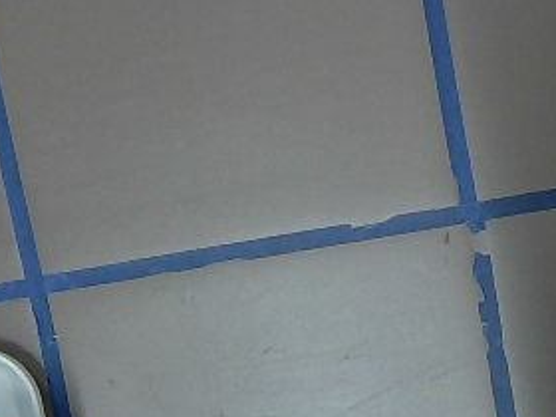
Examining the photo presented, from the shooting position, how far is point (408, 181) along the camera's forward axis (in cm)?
47.2

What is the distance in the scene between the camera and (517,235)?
1.512ft

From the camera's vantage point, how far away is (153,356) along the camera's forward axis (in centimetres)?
50.8

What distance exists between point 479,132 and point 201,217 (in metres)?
0.153

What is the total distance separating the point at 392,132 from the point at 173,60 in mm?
120

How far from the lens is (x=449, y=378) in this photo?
18.62 inches

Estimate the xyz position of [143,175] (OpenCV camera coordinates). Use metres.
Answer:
(-0.070, -0.017, 0.503)

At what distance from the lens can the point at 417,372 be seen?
47.7 centimetres

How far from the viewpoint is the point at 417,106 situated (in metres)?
0.469

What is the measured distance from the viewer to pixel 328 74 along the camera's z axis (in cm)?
47.8

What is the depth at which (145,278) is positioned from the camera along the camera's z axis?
50.6cm

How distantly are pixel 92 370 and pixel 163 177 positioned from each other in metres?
0.114

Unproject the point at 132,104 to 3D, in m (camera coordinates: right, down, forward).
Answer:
(-0.076, -0.055, 0.502)

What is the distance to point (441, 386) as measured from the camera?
474 millimetres

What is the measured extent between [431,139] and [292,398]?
0.512ft

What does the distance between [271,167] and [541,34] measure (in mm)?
154

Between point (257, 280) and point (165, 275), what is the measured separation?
50mm

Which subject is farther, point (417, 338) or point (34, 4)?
point (34, 4)

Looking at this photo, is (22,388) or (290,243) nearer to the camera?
(290,243)

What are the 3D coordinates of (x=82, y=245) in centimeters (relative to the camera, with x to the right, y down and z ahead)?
(-10.4, 2.0, 51.3)

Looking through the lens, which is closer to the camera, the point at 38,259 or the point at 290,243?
the point at 290,243
